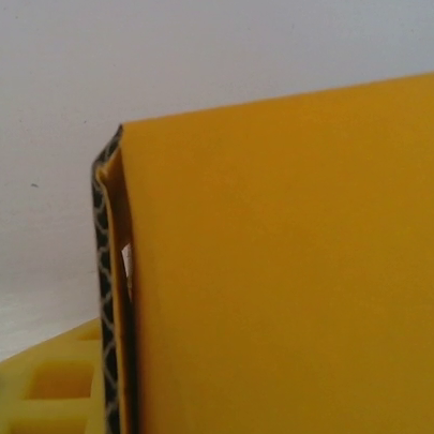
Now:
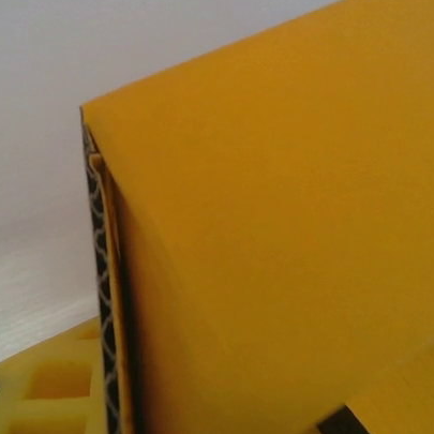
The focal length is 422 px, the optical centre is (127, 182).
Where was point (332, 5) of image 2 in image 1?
[406, 84]
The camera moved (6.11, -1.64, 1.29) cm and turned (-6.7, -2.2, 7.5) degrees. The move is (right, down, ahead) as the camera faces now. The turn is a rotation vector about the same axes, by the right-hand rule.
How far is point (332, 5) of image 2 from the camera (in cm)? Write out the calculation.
Same point in image 1: (406, 84)
Lens distortion: small
With the camera's turn undone = (406, 84) rotated by (6.7, 2.2, -7.5) degrees = (422, -13)
Shift in x = 422 - 332 = 90 px
Pixels from centre = 422 - 127 = 295 px
Depth = (focal length * move right - pixels from centre * move ahead) / shift = (422 * 6.11 - 295 * 1.29) / 90 = (2578.42 - 380.55) / 90 = 2197.87 / 90 = 24.4 cm
